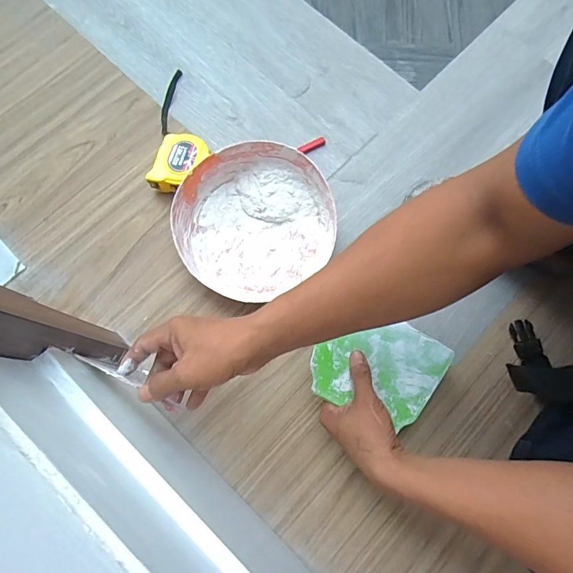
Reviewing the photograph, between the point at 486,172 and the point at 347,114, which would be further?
the point at 347,114

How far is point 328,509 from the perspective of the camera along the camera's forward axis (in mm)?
503

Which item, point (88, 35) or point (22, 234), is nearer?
point (22, 234)

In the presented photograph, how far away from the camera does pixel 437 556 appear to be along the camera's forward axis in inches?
19.40

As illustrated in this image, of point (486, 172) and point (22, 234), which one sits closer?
point (486, 172)

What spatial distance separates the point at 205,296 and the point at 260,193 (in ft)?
0.53

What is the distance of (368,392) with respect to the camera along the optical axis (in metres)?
0.46

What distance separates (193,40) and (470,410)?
68.1 cm

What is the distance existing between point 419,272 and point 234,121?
414 mm

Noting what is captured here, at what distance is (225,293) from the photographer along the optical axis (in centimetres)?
56.2

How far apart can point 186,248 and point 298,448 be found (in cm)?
29.5

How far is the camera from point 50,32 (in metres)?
0.66

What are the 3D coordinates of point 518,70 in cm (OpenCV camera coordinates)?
(37.1, -34.5, 66.9)

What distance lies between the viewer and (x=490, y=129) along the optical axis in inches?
25.22

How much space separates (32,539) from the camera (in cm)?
19.7

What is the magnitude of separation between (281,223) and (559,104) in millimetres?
368

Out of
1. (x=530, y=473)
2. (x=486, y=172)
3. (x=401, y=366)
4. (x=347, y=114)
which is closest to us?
(x=486, y=172)

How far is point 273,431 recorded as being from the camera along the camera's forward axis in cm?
52.5

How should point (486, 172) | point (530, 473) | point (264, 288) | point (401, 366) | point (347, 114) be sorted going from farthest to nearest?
point (347, 114), point (264, 288), point (401, 366), point (530, 473), point (486, 172)

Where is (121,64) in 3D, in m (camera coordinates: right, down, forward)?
(-0.254, -0.342, 0.646)

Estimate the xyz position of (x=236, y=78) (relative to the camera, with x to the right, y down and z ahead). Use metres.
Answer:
(-0.078, -0.323, 0.650)

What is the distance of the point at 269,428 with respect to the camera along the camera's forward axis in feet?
1.72

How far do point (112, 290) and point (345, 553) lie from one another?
43.9 centimetres
